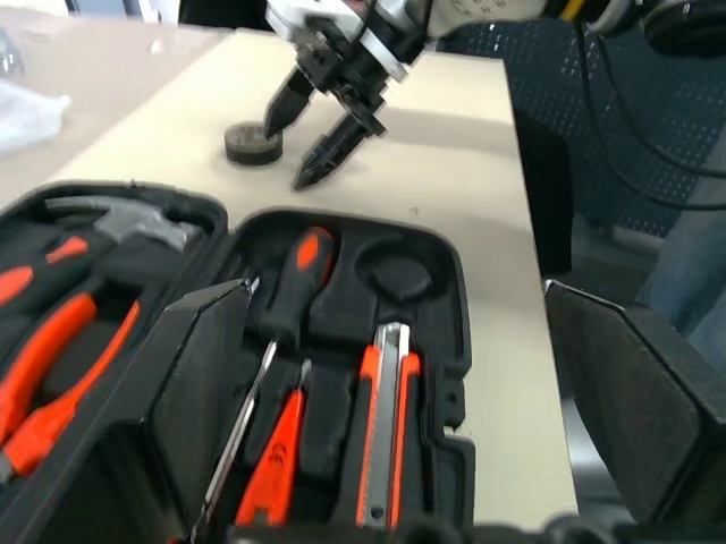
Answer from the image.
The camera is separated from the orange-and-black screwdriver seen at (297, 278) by 25.4 cm.
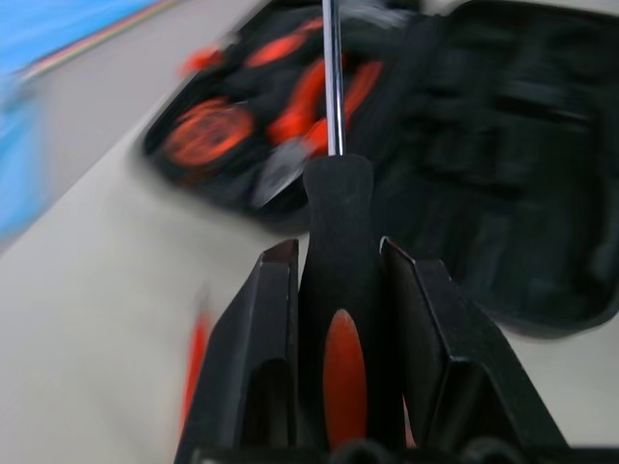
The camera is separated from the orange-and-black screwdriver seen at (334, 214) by 9.1 cm.
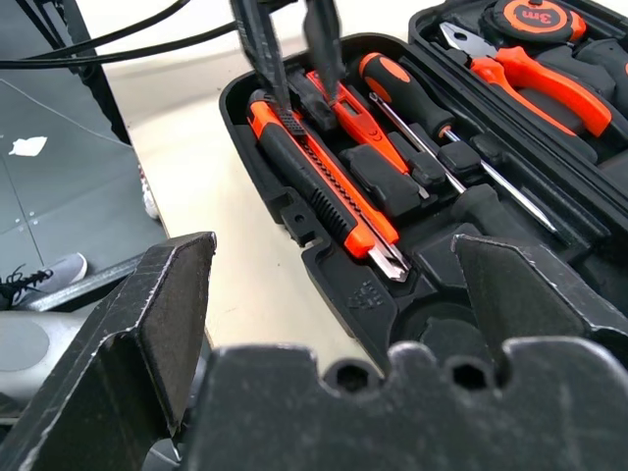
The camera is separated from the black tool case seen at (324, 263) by 18.7 cm.
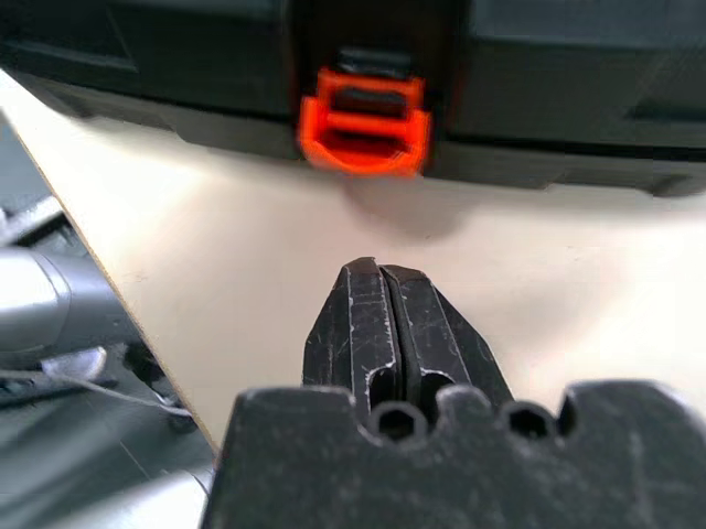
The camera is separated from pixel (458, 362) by 6.4 cm.
